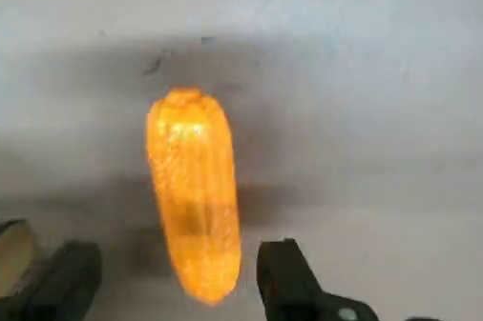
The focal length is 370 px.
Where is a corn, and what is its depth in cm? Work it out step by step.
Location: (189, 151)
Endpoints: (157, 201), (235, 191)
Size in the image = √((235 - 157)² + (201 - 191)²) = 79 px
Physical size ≈ 4.3 cm
Distance = focal length × physical size / size in the image = 370 × 4.3 / 79 = 20.1 cm
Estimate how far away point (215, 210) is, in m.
0.198
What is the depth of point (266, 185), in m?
0.228
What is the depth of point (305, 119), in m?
0.216
